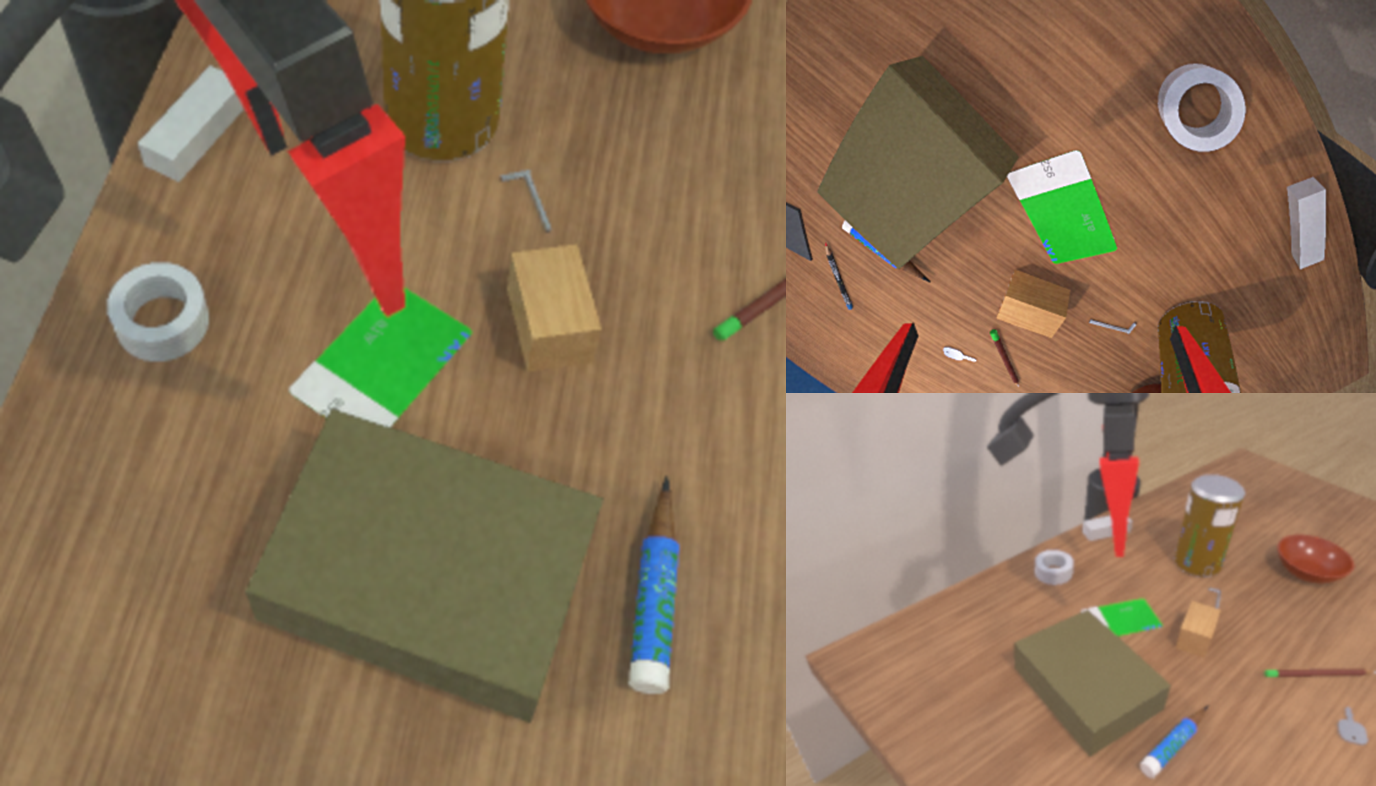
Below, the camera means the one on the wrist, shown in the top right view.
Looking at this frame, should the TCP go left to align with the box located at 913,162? yes
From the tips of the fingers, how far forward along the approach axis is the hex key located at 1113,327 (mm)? Along the gripper's pointing direction, the hex key located at 1113,327 lies ahead of the fingertips by 123 millimetres.
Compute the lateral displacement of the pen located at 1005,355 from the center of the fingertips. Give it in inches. The horizontal offset in the image from the tool tip to the pen located at 1005,355 is 1.9 inches left.
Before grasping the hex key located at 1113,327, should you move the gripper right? yes
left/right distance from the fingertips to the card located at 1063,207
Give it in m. The horizontal offset in the image from the tool tip to the card located at 1063,207 is 0.012 metres right.
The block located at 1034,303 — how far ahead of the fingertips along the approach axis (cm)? The forward offset of the block located at 1034,303 from the gripper's fingertips along the gripper's axis is 10.1 centimetres.
